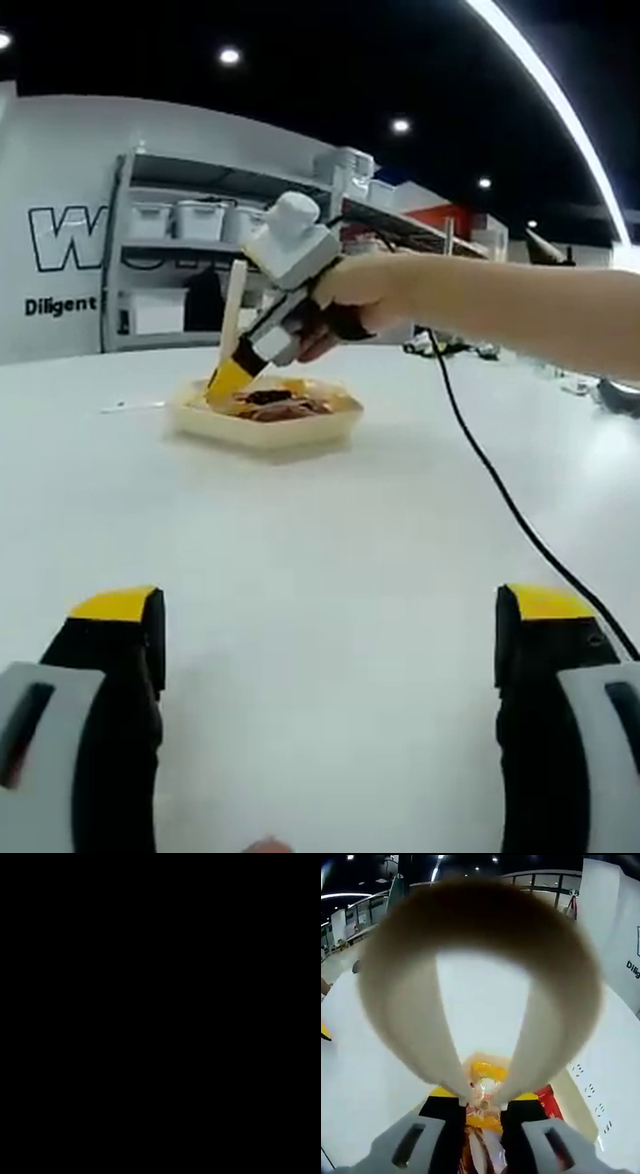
What is the depth value of the spot at pixel (370, 1043)?
Answer: ~171mm.
How far back from the lens is the red packet at pixel (549, 1101)?
Answer: ~120mm.
Distance of the spot at pixel (513, 1010) from the lens?
Answer: ~254mm.
Tell me if the spot at pixel (479, 1140) is nearer to the camera than 55mm.
Answer: Nope.
What's the depth of the spot at pixel (391, 1106) in this frame?
Answer: ~116mm.
How much more distant from the viewpoint is the spot at pixel (472, 1006) than the spot at pixel (376, 1049)?
Answer: ~83mm.
Need depth of the spot at pixel (482, 1018) from the camera.
Answer: ~232mm.
